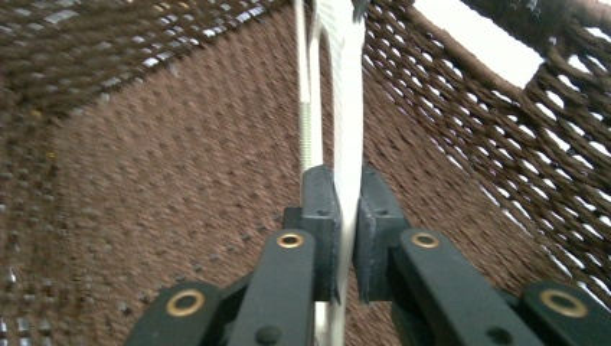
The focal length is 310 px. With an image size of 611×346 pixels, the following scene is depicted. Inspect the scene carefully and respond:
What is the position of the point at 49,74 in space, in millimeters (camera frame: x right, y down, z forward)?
(-197, -76, 239)

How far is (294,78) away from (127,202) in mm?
159

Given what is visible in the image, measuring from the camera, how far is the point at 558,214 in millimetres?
170

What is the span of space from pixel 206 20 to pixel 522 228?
0.288 metres

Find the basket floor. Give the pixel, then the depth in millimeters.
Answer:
(143, 180), 231 millimeters

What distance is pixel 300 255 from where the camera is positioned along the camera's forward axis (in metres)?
0.068

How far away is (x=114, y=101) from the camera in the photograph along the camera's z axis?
0.868 ft

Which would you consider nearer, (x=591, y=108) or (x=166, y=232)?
(x=591, y=108)

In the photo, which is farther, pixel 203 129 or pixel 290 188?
pixel 203 129

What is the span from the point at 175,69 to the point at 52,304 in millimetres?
195

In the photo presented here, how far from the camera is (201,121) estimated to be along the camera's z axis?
0.815 ft

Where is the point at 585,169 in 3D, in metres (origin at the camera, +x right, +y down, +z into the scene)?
(0.129, -0.002, 0.143)

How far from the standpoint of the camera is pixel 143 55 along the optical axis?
0.867 feet

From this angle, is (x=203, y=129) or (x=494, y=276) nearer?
(x=494, y=276)

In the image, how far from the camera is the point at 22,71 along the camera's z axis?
8.98 inches

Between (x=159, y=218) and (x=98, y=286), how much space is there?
55mm

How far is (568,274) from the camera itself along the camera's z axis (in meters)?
0.178

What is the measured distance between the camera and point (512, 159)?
17.8 centimetres
